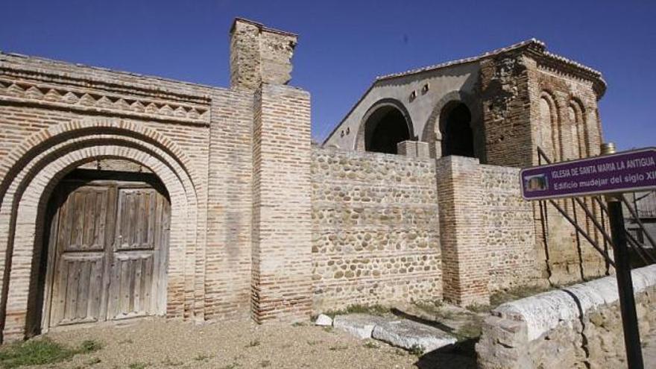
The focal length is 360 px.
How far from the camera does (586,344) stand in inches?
143

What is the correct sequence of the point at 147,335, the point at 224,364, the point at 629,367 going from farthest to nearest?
the point at 147,335 → the point at 224,364 → the point at 629,367

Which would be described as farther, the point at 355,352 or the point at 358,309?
the point at 358,309

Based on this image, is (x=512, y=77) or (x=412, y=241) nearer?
(x=412, y=241)

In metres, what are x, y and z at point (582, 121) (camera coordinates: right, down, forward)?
(9.77, -2.40, 13.80)

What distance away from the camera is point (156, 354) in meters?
4.70

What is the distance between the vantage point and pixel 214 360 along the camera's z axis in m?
4.51

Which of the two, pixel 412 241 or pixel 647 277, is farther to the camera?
pixel 412 241

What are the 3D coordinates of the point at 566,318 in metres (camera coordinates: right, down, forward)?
(2.28, 1.28, 3.45)

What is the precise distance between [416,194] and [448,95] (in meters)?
7.48

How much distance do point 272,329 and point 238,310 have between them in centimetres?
83

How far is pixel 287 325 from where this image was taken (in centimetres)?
598

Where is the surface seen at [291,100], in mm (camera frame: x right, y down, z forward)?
(-682, -1590, 6793)

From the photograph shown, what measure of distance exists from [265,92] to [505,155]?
353 inches

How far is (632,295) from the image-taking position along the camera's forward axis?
8.39 feet

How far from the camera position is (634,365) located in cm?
248

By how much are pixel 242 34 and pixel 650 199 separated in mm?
21145

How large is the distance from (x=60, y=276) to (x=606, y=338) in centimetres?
753

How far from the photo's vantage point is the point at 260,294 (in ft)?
19.6

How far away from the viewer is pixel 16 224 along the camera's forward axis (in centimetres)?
531

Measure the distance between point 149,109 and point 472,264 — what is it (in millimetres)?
7254

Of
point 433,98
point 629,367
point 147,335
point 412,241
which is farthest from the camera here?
point 433,98

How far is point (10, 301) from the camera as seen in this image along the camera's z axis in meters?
5.11
